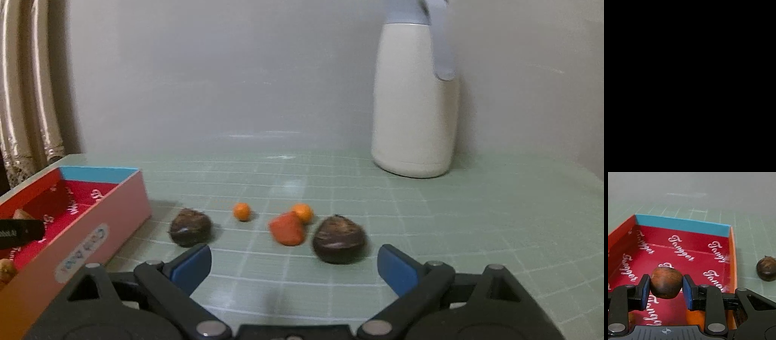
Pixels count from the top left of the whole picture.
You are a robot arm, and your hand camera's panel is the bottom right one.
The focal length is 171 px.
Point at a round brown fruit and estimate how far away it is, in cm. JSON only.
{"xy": [666, 283], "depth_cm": 13.1}
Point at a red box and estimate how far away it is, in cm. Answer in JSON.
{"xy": [733, 253], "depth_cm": 19.2}
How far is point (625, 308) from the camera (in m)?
0.075
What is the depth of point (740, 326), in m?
0.059
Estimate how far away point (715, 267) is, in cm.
24.9
